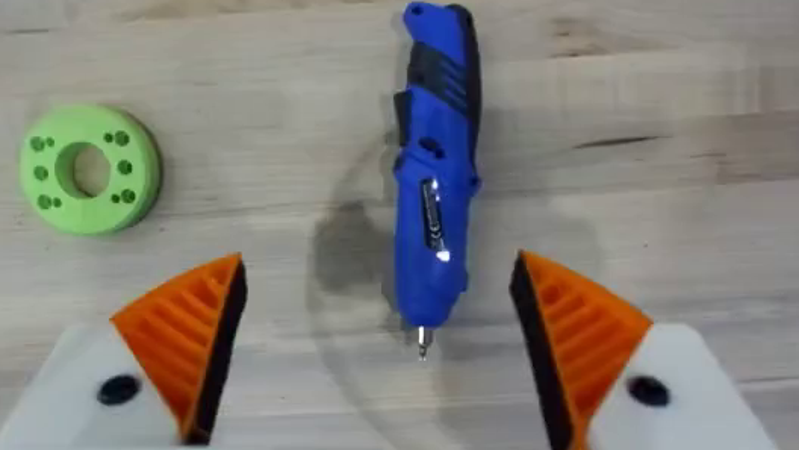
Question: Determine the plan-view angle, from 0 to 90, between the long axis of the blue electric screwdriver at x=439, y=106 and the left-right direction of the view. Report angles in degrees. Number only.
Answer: 90

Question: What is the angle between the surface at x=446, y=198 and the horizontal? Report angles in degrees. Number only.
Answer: 20

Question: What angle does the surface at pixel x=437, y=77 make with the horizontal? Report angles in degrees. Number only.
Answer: 7

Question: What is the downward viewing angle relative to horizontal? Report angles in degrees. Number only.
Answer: 86

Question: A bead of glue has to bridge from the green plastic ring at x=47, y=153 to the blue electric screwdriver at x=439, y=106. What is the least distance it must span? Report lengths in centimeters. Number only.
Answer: 15.9

